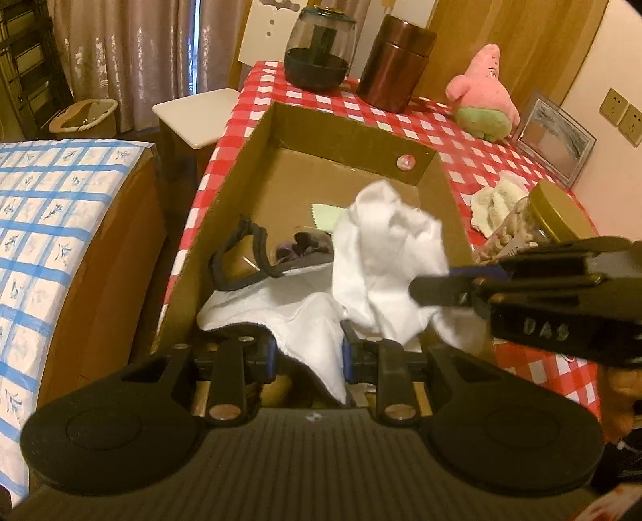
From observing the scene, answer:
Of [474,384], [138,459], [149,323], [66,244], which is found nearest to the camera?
[138,459]

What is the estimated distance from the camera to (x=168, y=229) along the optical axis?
112.8 centimetres

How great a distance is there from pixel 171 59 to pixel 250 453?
1694mm

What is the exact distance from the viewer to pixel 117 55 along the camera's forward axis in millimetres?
1097

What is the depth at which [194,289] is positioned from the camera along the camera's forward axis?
0.18 meters

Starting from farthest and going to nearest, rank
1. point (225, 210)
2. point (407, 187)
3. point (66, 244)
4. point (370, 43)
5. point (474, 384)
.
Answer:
point (370, 43) → point (66, 244) → point (407, 187) → point (225, 210) → point (474, 384)

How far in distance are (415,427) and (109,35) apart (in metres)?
1.89

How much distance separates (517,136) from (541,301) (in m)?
0.73

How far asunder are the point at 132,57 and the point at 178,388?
1811mm

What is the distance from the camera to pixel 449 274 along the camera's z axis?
15.7cm

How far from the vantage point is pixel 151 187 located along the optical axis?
84.3cm

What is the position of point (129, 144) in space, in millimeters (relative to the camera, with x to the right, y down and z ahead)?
(-547, -325, 725)

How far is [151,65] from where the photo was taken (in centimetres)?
120.1

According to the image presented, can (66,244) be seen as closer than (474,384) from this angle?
No

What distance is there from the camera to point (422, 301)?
16.8 centimetres

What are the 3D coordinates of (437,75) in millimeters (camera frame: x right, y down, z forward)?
(304, -436, 592)

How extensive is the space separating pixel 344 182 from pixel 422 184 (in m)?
0.11

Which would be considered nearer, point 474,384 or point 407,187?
point 474,384

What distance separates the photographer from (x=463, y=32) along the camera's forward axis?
1.613 ft

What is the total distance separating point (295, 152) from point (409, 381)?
1.105 feet

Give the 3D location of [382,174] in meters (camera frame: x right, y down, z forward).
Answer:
(0.090, -0.103, 0.375)

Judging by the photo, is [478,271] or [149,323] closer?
[478,271]

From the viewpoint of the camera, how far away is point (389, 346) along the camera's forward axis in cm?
9.7
